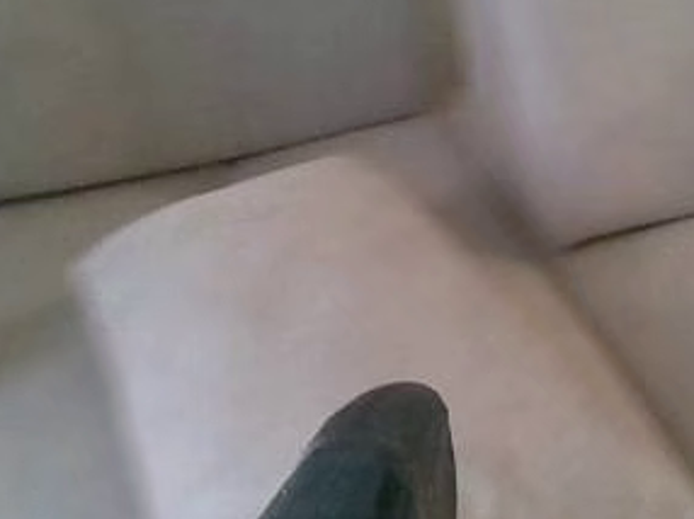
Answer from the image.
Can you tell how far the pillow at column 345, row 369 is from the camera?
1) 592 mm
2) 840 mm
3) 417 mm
1
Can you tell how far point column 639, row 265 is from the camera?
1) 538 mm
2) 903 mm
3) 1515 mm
2
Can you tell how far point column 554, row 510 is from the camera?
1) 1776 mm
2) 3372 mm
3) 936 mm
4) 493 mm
4
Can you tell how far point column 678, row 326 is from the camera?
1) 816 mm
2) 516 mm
1
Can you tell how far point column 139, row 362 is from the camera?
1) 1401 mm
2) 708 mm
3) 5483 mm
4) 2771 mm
2
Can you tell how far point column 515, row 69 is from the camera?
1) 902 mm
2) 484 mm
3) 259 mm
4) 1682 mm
1
